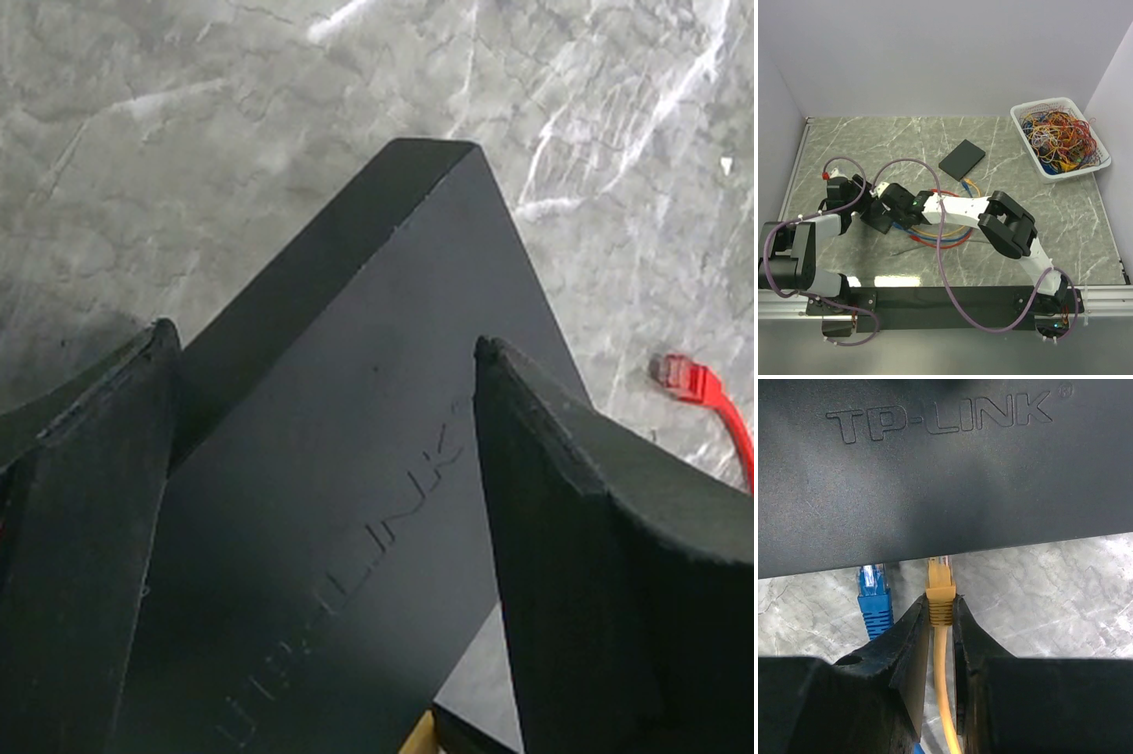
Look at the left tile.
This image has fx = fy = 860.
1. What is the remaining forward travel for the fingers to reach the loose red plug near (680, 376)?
About 70 millimetres
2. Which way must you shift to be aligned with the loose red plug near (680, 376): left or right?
Right
